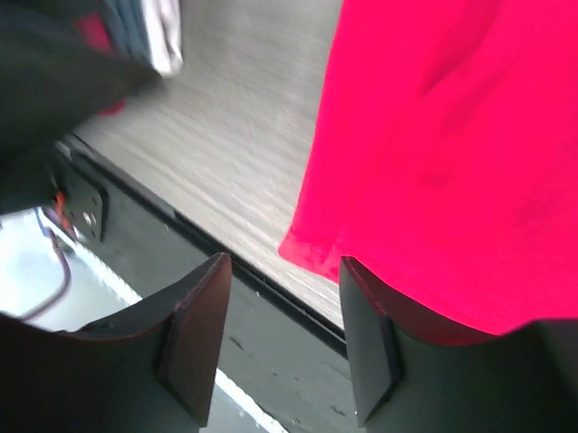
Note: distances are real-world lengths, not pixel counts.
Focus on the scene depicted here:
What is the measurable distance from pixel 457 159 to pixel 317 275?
0.388 feet

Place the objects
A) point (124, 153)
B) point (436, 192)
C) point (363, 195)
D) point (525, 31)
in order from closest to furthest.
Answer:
point (525, 31)
point (436, 192)
point (363, 195)
point (124, 153)

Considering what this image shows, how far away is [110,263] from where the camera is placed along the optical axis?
40.6cm

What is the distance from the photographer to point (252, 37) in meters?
0.229

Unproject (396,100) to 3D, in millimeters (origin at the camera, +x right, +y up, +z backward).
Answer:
(56, 61, -190)

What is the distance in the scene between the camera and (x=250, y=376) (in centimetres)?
32.3

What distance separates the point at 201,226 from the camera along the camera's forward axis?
0.306m

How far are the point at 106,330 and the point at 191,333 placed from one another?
0.084ft

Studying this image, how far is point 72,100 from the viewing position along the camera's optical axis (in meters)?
0.130

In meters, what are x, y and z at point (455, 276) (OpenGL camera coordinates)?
(0.090, -0.032, -0.195)

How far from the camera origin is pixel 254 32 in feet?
0.745

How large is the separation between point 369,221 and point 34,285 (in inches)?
20.43

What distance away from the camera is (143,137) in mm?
316

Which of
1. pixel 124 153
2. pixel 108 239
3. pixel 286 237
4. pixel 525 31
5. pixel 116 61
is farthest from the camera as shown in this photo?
pixel 108 239

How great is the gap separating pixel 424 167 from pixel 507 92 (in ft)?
0.161

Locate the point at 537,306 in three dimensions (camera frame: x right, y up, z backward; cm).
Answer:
(12.2, -4.5, -17.8)

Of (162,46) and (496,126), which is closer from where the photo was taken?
(496,126)

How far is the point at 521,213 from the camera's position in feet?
0.562

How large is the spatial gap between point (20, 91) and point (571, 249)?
0.749 feet

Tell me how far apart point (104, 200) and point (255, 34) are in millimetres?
240

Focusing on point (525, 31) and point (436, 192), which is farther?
point (436, 192)

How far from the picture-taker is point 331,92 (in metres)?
0.208

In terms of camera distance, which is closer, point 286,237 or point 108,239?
point 286,237
